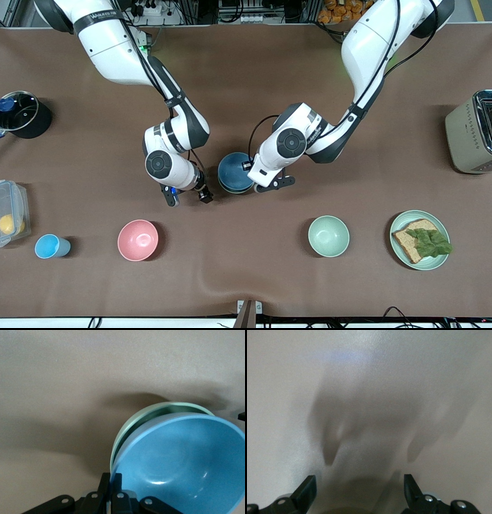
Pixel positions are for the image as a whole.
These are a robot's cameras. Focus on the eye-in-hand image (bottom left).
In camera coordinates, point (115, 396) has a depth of 0.207 m.
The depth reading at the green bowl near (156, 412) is 0.181 m.
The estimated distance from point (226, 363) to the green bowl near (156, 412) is 0.121 m.
